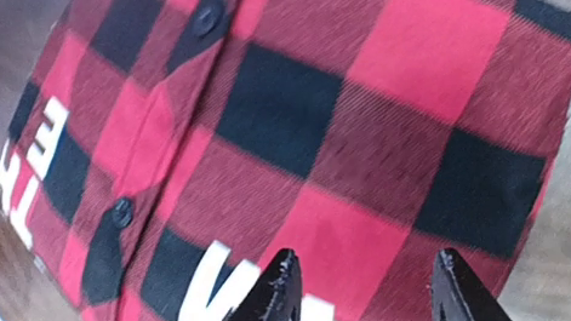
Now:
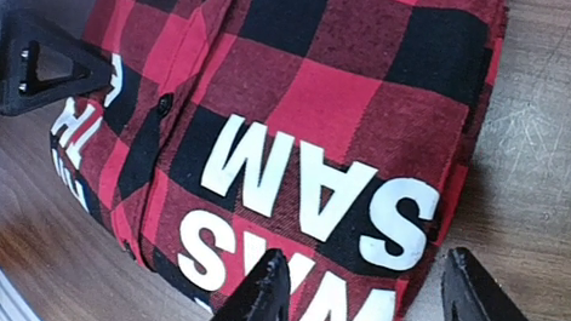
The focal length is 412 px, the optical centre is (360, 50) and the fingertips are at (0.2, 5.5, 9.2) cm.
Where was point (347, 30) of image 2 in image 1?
[362, 151]
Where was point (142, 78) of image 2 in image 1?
[92, 161]
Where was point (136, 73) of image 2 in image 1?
[84, 151]
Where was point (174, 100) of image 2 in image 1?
[135, 211]
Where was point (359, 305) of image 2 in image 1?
out of view
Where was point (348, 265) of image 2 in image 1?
out of view
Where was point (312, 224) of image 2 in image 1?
out of view
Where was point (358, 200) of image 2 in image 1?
out of view
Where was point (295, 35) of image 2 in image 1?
[291, 148]
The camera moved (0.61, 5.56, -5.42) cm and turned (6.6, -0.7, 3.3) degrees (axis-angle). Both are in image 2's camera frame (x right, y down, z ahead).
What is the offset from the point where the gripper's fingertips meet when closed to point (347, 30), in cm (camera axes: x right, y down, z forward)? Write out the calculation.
Match in image 1: (362, 151)
Lens distortion: small
Corrected for the turn = (362, 151) rotated by (-6.6, 0.7, -3.3) degrees = (375, 203)
Parallax in y = 203 - 30 = 173 px
Pixels from centre = 203 - 50 = 153 px
Depth = (focal length × move down - pixels from centre × move ahead) / parallax = (412 × 5.56 - 153 × (-5.42)) / 173 = (2290.72 - (-829.26)) / 173 = 3119.98 / 173 = 18.0 cm
Right of the camera = (x - centre x) × depth / focal length = (347 - 360) × 18.0 / 412 = -0.6 cm
Down from the camera = (y - centre y) × depth / focal length = (30 - 50) × 18.0 / 412 = -0.9 cm
From the fingertips = (right, down, depth) - fingertips = (-0.6, -0.9, 18.0) - (0.2, 5.5, 9.2) = (-0.8, -6.4, 8.8) cm
If I closed now, would that point be between the fingertips? no
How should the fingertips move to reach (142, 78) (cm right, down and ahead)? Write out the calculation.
Match in image 1: (92, 161)
Lens distortion: too large to triangulate
Depth ≈ 20.2 cm
Right of the camera ≈ -11.8 cm
Down from the camera ≈ 1.5 cm
From the fingertips = (right, down, depth) - fingertips = (-11.8, 1.5, 20.2) - (0.2, 5.5, 9.2) = (-12.0, -4.0, 11.0) cm
If I closed now, would that point be between the fingertips? no
